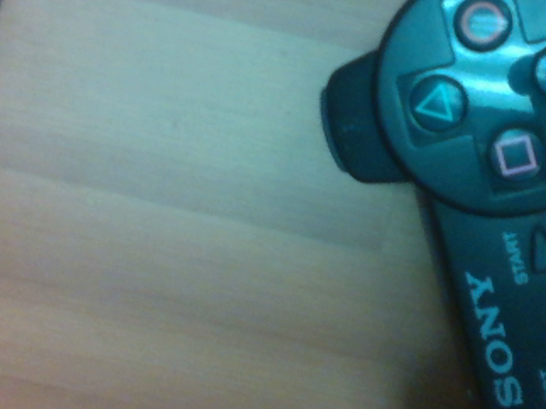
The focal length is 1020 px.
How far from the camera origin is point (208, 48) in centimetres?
23.1

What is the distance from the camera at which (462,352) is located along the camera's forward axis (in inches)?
7.84

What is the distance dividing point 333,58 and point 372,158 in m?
0.04

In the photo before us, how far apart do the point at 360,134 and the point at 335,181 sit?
0.123ft

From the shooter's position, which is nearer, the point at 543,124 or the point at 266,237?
the point at 543,124

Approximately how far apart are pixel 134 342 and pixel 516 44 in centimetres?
11.0

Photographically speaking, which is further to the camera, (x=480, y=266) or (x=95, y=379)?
(x=95, y=379)

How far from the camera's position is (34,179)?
9.31 inches

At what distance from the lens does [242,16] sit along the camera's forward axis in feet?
0.76

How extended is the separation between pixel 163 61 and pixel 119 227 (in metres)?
0.04

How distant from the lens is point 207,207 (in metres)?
0.23

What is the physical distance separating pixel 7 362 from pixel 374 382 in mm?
82

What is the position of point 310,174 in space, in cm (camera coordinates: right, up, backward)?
(0.8, 0.7, -23.2)

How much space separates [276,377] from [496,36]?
95 mm

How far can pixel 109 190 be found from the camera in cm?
23.5

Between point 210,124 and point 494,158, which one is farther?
point 210,124

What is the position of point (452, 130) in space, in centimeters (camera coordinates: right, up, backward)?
(3.3, 1.3, -18.6)

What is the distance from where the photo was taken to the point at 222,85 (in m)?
0.23

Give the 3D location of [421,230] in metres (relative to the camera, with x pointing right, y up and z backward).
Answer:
(0.034, -0.006, -0.231)

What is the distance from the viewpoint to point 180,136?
0.23 metres

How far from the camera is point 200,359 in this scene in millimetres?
236
